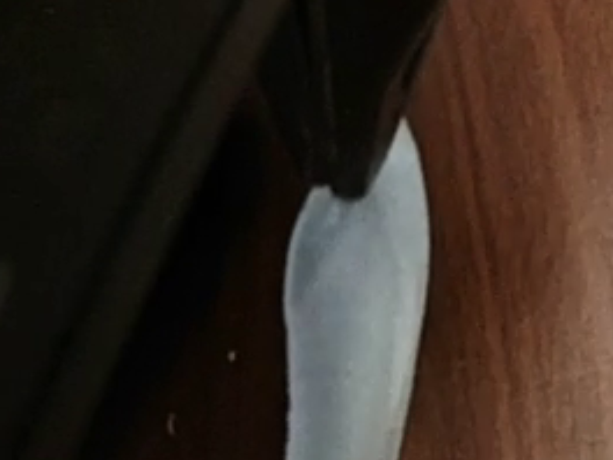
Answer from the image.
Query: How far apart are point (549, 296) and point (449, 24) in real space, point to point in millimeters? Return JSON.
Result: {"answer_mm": 83}
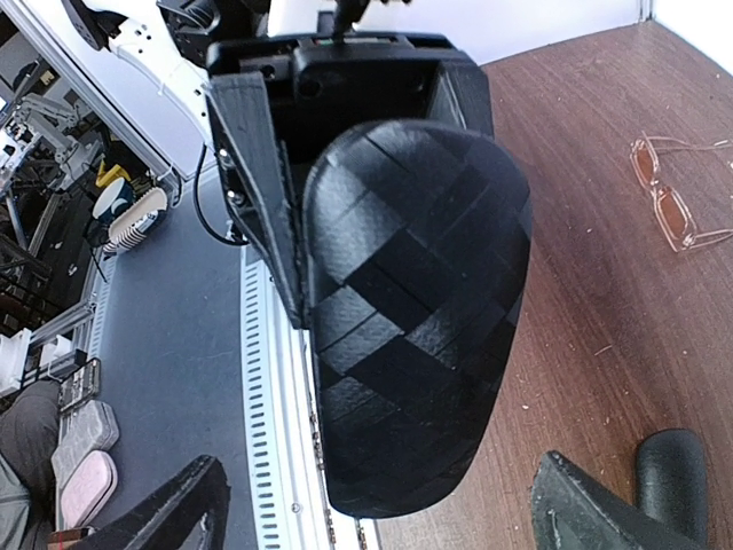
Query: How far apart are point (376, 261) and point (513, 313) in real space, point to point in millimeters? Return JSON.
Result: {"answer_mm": 43}
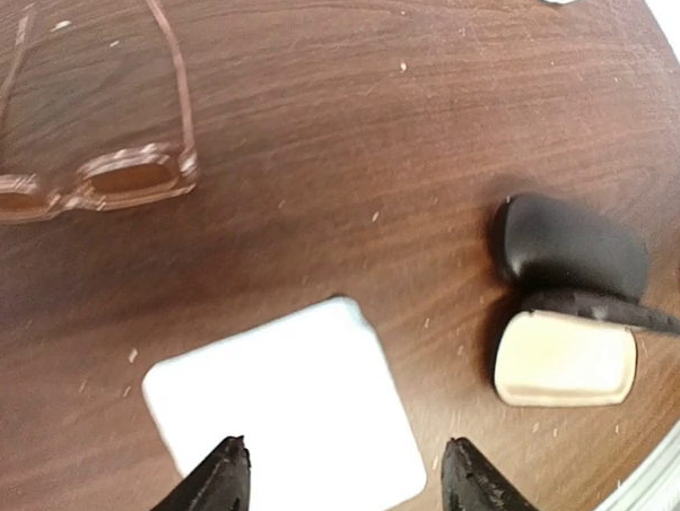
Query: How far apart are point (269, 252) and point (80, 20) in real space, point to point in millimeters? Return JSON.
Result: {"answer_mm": 223}
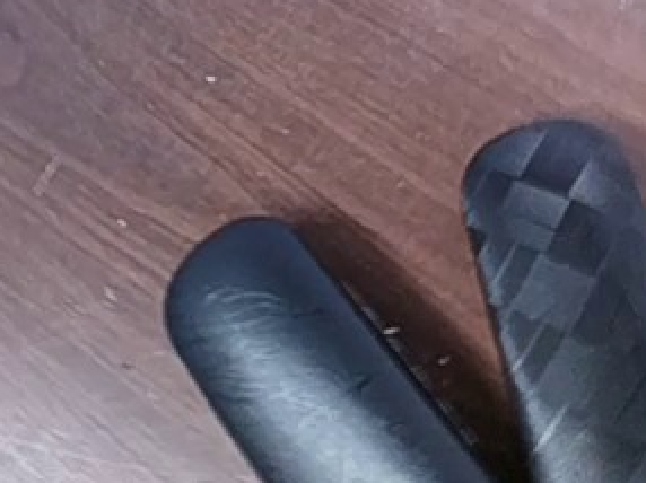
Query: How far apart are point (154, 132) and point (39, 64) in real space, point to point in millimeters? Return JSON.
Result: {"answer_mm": 76}
